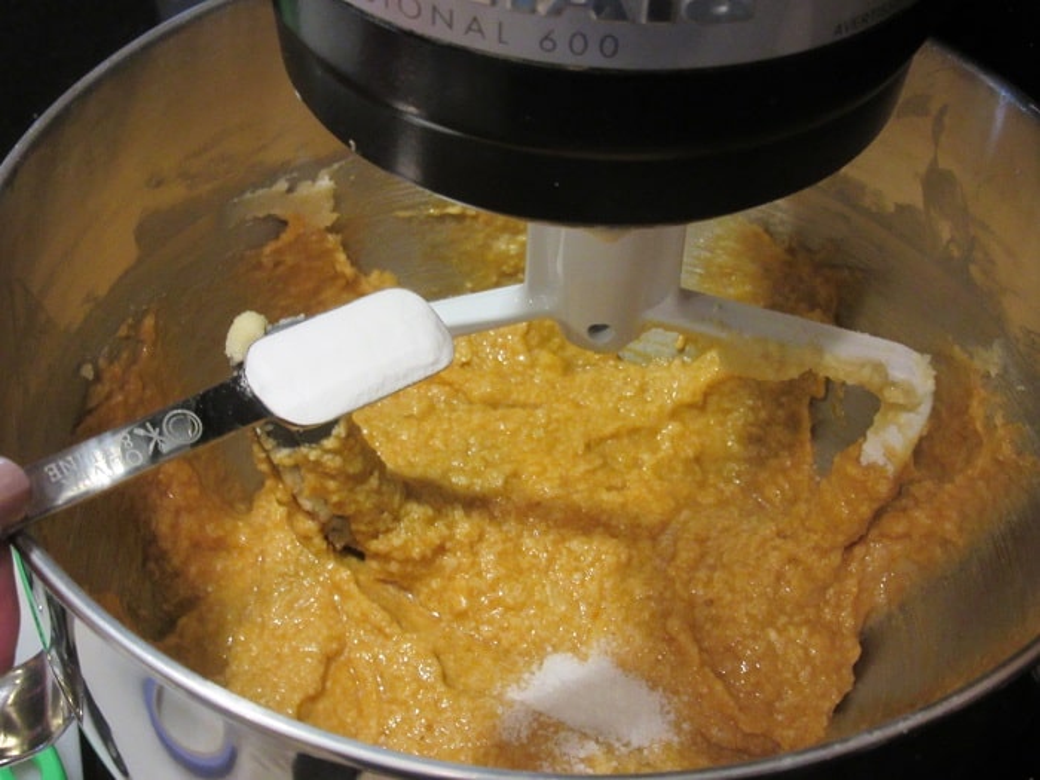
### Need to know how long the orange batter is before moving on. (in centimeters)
Approx. 20.4 centimetres

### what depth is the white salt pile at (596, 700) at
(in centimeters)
Approx. 42.1 centimetres

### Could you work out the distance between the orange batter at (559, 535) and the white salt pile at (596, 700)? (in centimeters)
Approx. 4.3 centimetres

